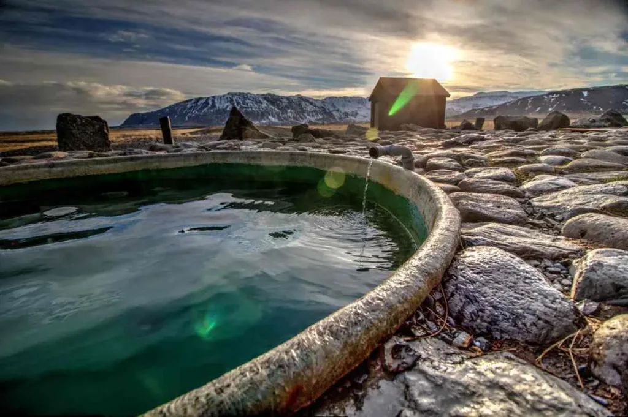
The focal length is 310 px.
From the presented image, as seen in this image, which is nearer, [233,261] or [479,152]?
[233,261]

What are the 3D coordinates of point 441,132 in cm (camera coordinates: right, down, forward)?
(684, -407, 1645)

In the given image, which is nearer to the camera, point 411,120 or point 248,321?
point 248,321

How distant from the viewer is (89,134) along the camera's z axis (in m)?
11.8

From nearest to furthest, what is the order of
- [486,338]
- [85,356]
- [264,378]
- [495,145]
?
[264,378] → [486,338] → [85,356] → [495,145]

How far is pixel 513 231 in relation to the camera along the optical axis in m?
2.47

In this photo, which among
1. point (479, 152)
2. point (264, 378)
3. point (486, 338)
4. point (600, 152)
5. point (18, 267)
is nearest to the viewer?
point (264, 378)

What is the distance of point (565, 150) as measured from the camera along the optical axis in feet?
20.1

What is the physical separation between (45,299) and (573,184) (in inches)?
221

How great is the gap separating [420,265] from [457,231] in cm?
66

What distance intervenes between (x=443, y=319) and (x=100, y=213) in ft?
18.3

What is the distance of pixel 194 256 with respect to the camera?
3.56 metres

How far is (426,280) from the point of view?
1657mm

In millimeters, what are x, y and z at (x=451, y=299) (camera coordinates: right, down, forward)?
(757, 499, 1690)

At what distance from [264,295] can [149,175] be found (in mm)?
5491

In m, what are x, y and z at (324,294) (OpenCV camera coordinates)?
(0.10, 0.77, 2.75)

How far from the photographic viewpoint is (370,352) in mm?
1309

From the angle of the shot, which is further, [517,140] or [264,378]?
[517,140]

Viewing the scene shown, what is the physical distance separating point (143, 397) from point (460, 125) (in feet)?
86.1

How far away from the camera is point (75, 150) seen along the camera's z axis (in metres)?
11.6

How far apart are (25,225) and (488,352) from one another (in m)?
6.09

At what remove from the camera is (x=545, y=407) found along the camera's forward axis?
1.00 metres

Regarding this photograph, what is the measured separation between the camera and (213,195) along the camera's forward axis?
20.9 ft
